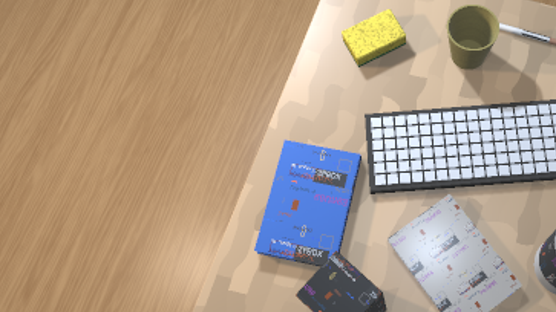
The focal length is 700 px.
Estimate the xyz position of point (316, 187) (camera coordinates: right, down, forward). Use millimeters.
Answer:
(60, 48, 1067)

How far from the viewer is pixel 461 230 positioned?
39.85 inches

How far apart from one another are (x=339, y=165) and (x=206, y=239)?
2.964ft

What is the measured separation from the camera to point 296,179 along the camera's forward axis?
1.08 meters

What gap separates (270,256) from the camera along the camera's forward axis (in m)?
1.07

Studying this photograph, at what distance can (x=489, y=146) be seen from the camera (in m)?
1.04

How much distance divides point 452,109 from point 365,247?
25.8cm

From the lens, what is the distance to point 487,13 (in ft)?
3.41

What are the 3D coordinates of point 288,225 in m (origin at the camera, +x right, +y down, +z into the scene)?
(0.018, 0.104, 1.056)

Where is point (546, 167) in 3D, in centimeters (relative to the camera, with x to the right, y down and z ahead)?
(40.8, 1.8, 101.7)

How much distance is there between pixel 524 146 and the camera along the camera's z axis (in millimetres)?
1034

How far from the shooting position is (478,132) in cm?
105.4

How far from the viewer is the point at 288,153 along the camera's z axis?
1093mm

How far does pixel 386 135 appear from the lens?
1079 millimetres
